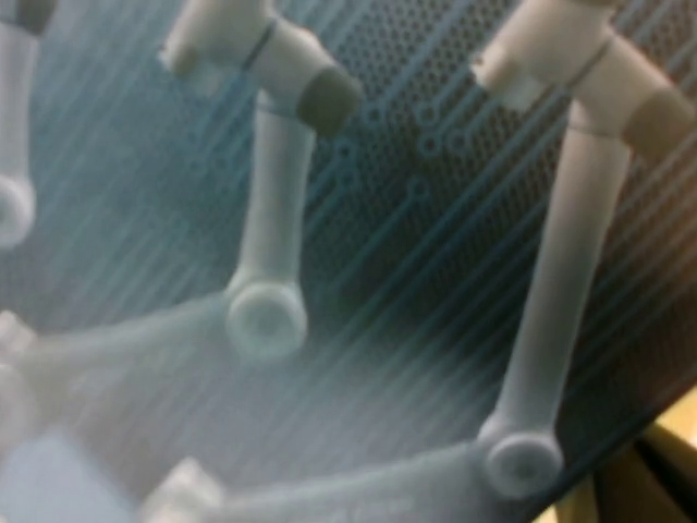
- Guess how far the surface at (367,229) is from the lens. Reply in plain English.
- From where the picture was taken, the surface at (367,229) is about 94 mm away.
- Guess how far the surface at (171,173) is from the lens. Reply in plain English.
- From where the picture was taken, the surface at (171,173) is about 98 mm away.
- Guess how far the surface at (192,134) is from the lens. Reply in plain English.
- From where the picture was taken, the surface at (192,134) is about 95 mm away.
